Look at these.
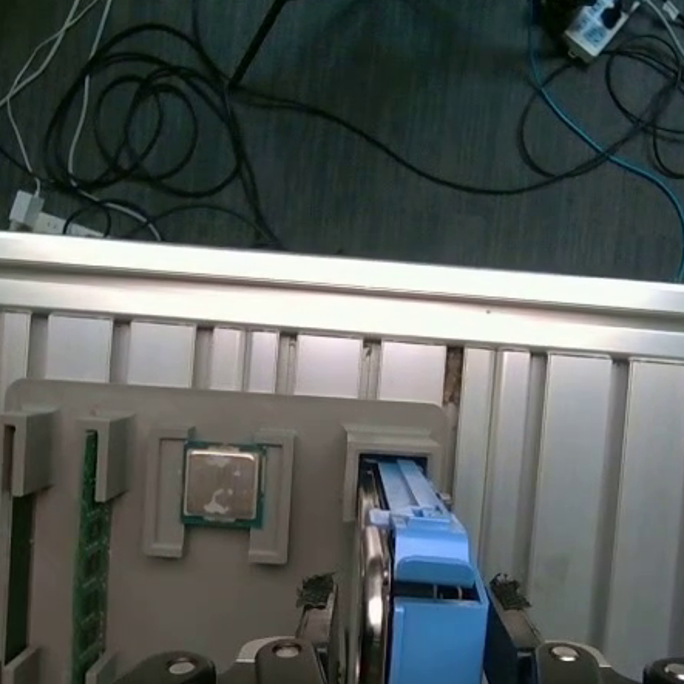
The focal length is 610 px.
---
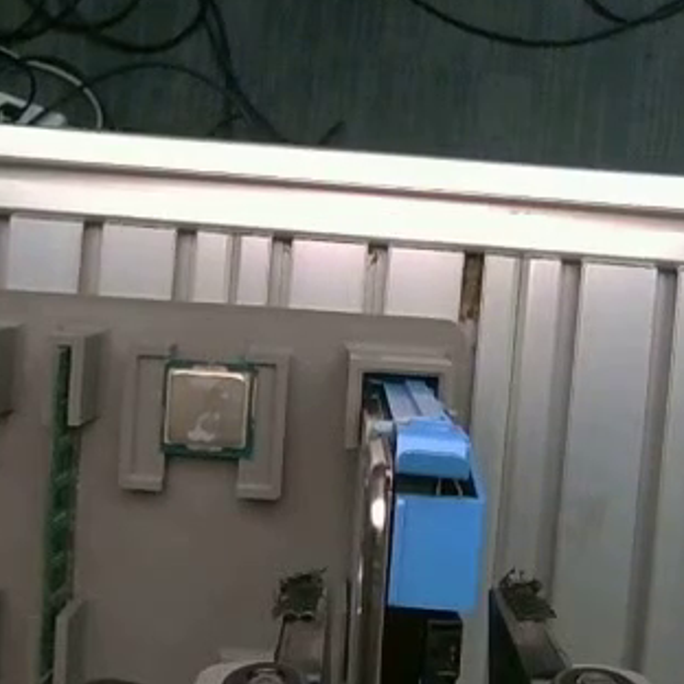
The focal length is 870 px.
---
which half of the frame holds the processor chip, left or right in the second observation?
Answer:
left
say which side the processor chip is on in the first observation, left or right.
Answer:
left
